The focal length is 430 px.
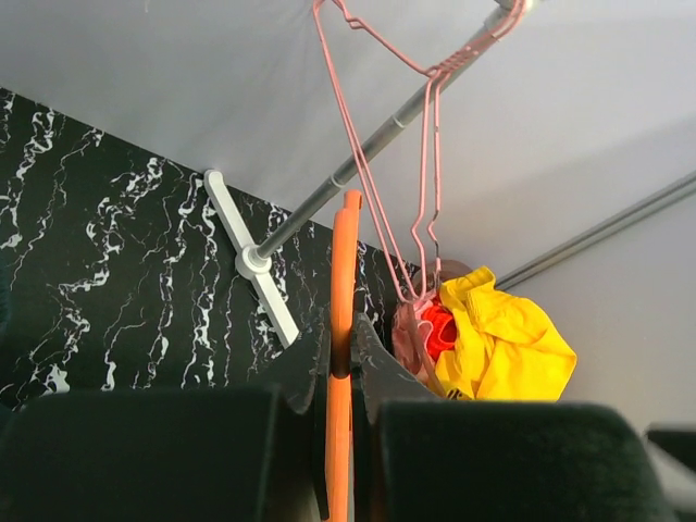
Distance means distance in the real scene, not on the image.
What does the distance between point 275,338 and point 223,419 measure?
68.3cm

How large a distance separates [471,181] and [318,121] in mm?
329

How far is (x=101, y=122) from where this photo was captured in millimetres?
678

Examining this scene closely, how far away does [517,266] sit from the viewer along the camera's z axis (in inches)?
43.48

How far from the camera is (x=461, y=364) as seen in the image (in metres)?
0.785

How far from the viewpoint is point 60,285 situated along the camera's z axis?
0.540 meters

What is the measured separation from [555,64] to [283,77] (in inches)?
16.04

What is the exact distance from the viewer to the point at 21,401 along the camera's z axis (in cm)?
45.9

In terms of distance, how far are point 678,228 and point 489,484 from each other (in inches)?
41.46

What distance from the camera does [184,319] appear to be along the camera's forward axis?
0.621 m

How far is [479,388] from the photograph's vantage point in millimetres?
803

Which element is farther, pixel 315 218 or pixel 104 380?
pixel 315 218

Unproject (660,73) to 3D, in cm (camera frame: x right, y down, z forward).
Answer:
(48.2, -29.7, 64.9)

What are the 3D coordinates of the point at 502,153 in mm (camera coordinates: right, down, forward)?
(281, -204, 774)

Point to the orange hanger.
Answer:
(344,261)

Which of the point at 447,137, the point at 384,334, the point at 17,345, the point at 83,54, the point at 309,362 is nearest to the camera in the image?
the point at 309,362

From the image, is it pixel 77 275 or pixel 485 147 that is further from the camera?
pixel 485 147

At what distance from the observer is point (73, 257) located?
0.567 meters
